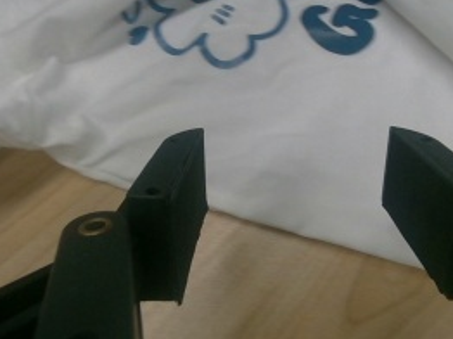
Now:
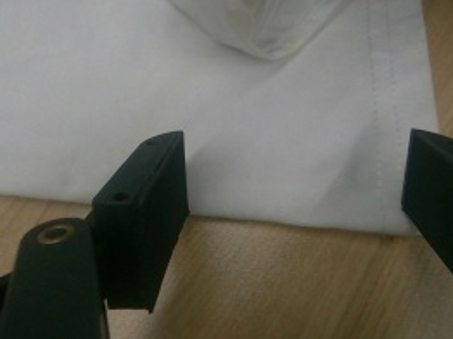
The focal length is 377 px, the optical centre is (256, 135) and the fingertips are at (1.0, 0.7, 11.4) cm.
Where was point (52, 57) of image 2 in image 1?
[351, 130]
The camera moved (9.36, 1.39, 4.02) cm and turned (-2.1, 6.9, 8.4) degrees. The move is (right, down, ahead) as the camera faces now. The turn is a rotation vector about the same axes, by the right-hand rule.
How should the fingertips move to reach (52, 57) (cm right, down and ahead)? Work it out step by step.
Same point in image 1: (351, 130)
Lens distortion: small
Without the rotation = (351, 130) rotated by (2.1, -6.9, -8.4) degrees = (301, 106)
Parallax in x = 301 - 52 = 249 px
Pixels from centre = 301 - 256 = 45 px
Depth = (focal length · move right - pixels from centre · move ahead) / parallax = (377 · 9.36 - 45 · 4.02) / 249 = (3528.72 - 180.9) / 249 = 3347.82 / 249 = 13.4 cm
Right of the camera = (x - centre x) · depth / focal length = (52 - 256) · 13.4 / 377 = -7.3 cm
Down from the camera = (y - centre y) · depth / focal length = (57 - 135) · 13.4 / 377 = -2.8 cm
Offset = (right, down, depth) - fingertips = (-7.3, -2.8, 13.4) - (1.0, 0.7, 11.4) = (-8.3, -3.5, 2.0) cm
If I closed now, would that point be between the fingertips? no
